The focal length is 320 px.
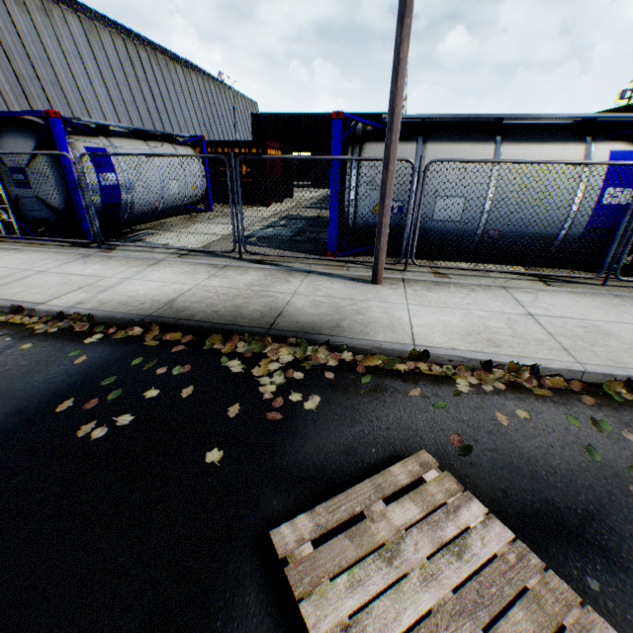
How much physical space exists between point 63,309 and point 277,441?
416cm

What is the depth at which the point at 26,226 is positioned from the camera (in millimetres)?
8172

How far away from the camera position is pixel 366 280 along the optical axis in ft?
20.5

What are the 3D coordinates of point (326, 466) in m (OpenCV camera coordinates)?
(0.09, 1.24, 2.61)

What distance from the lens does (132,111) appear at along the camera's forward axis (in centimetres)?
2689

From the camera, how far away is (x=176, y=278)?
6.13 metres

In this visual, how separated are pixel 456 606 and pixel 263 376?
2.58 m

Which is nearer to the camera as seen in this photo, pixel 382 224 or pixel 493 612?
pixel 493 612

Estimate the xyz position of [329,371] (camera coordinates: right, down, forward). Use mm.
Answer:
(161, 661, 3809)

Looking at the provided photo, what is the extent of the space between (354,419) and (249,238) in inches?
297

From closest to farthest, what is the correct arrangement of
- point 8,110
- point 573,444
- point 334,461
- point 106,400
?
point 334,461 < point 573,444 < point 106,400 < point 8,110

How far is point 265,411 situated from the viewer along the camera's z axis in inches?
125

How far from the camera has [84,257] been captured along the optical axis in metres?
7.30

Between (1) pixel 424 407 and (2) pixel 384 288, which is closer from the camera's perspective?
(1) pixel 424 407

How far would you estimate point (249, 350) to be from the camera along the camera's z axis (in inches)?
164

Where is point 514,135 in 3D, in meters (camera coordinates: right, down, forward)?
(4.00, -3.66, 6.38)

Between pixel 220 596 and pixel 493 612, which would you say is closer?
pixel 493 612

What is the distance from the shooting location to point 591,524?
87.4 inches

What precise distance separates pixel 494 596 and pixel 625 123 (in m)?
8.78

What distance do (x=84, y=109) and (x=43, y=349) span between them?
27194 millimetres

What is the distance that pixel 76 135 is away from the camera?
26.7ft

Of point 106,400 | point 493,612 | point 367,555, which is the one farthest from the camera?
point 106,400

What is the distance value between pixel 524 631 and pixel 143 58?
40842 mm
